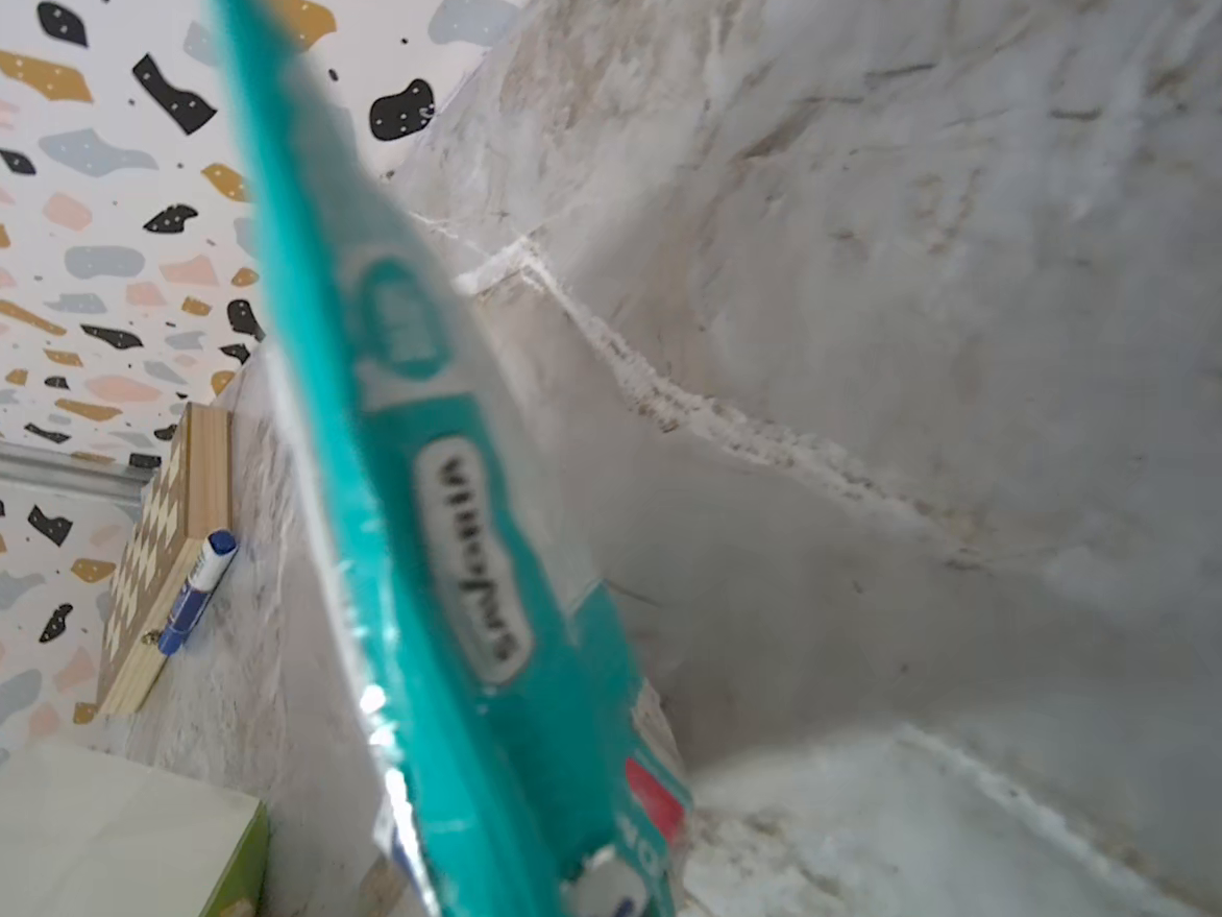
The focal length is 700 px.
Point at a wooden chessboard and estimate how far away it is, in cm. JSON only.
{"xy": [186, 504], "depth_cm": 48.1}
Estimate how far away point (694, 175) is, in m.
0.198
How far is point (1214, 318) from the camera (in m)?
0.105
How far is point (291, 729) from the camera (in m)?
0.344
